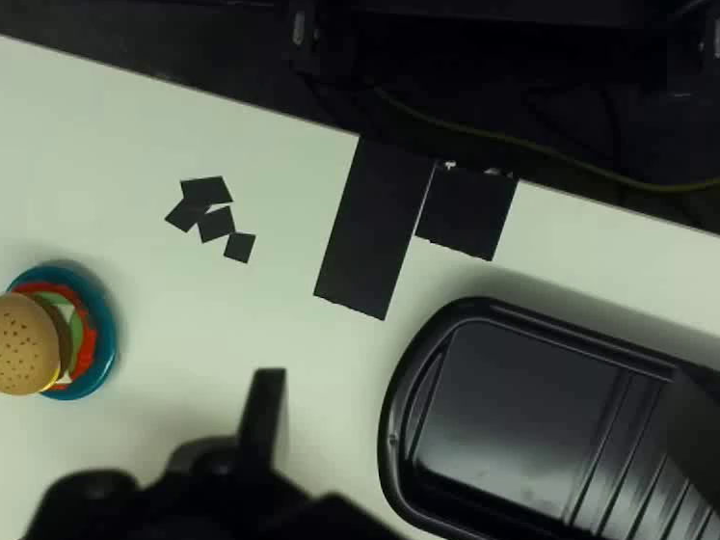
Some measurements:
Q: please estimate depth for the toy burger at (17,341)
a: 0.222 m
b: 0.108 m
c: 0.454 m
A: c: 0.454 m
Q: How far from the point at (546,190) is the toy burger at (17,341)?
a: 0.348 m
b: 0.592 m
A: a: 0.348 m
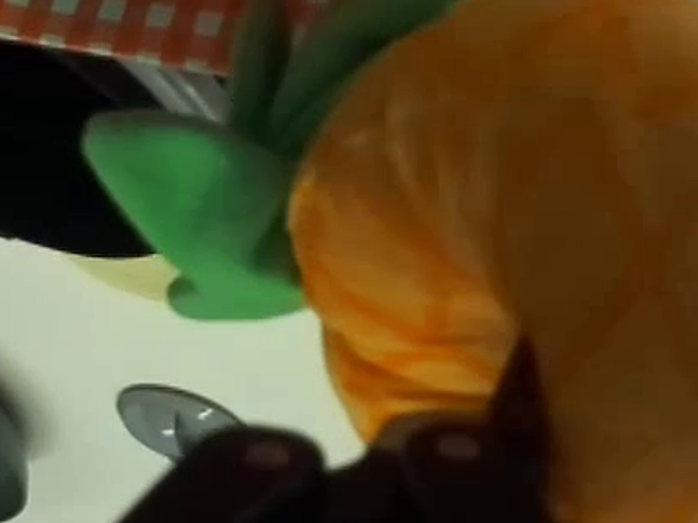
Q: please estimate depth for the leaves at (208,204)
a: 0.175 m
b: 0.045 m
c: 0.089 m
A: a: 0.175 m
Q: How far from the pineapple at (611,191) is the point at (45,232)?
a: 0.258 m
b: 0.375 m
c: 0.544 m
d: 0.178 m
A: a: 0.258 m
